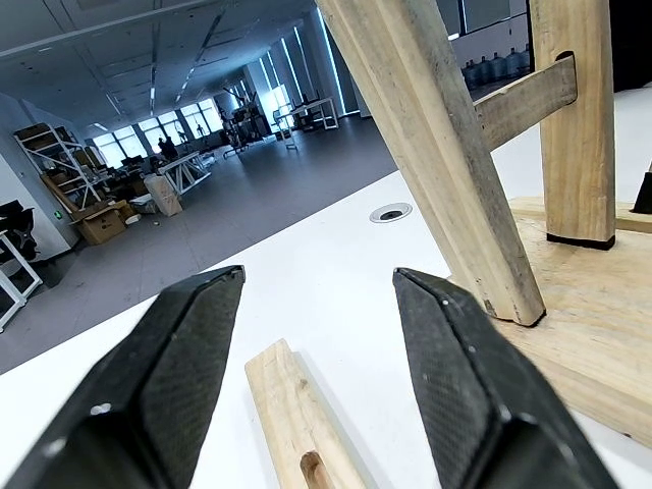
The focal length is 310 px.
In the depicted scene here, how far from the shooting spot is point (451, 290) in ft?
0.242

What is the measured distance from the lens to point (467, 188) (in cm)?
13.1

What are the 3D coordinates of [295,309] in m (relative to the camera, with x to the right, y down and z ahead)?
(-0.028, 0.047, 0.297)

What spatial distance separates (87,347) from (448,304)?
1.395 feet

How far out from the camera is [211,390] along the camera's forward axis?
75 millimetres

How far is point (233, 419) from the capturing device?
0.211 metres

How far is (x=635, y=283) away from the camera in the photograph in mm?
171

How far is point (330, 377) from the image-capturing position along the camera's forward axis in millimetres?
215

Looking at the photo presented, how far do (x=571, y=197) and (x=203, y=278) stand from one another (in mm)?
234

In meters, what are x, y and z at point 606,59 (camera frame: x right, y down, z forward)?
(0.156, -0.111, 0.168)

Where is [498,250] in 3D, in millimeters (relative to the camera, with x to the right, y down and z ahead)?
(81, -5, 144)

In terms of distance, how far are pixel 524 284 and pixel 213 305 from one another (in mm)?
151

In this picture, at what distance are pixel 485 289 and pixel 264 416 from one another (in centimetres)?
14.3

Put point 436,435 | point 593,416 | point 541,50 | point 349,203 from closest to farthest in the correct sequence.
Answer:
point 436,435 → point 593,416 → point 541,50 → point 349,203

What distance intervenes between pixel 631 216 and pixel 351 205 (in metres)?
0.328

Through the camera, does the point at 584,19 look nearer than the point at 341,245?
Yes

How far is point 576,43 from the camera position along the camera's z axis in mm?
171

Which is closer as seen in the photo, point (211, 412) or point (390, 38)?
point (211, 412)

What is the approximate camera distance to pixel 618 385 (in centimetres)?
12.9

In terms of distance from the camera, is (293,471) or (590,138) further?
(590,138)

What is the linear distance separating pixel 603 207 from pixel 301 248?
0.301m

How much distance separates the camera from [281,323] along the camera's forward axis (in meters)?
0.284

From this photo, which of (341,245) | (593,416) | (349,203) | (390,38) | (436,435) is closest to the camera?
(436,435)
